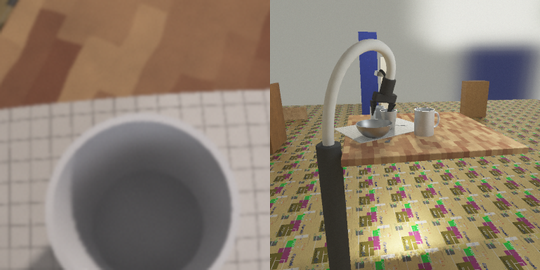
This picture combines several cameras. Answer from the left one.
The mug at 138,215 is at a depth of 9.3 in.
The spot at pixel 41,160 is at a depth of 10.0 in.
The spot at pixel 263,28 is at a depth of 10.8 in.
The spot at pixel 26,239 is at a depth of 9.4 in.
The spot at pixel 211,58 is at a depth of 10.6 in.
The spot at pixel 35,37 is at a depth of 11.1 in.
